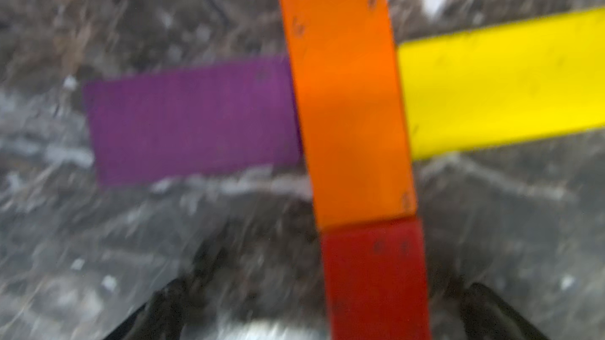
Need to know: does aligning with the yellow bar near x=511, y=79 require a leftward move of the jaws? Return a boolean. false
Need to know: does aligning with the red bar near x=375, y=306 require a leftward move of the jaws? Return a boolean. false
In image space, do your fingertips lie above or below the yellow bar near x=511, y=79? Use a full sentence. The fingertips appear below the yellow bar near x=511, y=79 in the image.
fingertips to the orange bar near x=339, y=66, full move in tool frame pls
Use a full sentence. The hand-frame displacement from the fingertips to the orange bar near x=339, y=66 is 6 millimetres right, 69 millimetres up and 16 millimetres forward.
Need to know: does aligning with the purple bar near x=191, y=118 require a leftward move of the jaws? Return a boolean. true
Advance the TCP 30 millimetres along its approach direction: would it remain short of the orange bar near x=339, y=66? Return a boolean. false
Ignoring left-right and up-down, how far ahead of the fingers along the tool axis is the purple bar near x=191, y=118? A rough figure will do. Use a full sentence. The forward offset of the purple bar near x=191, y=118 from the gripper's fingertips along the tool axis is 1 centimetre.
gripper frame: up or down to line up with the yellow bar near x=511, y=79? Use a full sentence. For pointing at the yellow bar near x=511, y=79, the required vertical shift in the tool frame is up.
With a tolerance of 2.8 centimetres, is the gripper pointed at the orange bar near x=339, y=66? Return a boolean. false
